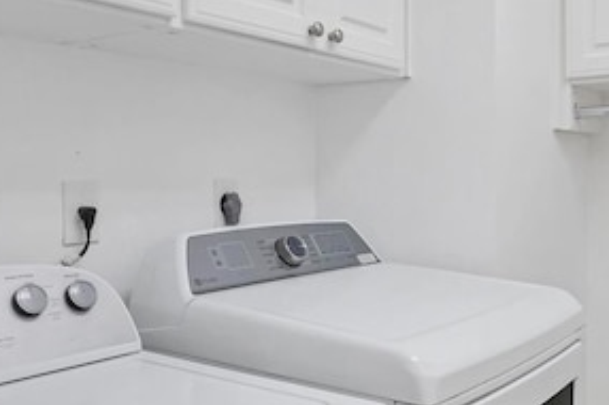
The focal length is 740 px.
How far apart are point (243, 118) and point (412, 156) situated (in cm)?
46

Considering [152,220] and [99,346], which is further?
[152,220]

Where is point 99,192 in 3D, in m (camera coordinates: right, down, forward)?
(-0.42, -0.02, 1.59)

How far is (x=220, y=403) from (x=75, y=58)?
32.8 inches

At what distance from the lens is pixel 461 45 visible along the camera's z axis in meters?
1.87

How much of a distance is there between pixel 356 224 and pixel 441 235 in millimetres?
263

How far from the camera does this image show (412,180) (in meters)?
1.96

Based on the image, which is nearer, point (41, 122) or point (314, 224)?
point (41, 122)

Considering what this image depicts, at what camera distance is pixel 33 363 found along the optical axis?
1.23m

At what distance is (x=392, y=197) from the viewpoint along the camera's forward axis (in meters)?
1.99

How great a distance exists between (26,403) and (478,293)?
877mm

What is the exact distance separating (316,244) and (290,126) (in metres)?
0.40

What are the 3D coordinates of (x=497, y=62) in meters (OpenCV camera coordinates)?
(0.49, -0.36, 1.82)

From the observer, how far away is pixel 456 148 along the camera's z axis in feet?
6.16

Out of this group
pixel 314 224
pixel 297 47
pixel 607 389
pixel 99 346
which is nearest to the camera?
pixel 99 346

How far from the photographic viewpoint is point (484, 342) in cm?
122

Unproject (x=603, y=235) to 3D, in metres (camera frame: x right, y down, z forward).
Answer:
(1.03, 0.11, 2.45)

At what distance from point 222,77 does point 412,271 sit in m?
0.67

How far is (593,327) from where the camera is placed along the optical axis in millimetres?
2487

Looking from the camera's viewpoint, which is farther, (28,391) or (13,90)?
(13,90)

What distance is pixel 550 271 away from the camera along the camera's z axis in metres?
2.16

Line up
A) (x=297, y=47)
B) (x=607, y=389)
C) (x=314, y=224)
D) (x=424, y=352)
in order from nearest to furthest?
(x=424, y=352) → (x=297, y=47) → (x=314, y=224) → (x=607, y=389)

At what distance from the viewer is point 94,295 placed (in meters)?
1.35
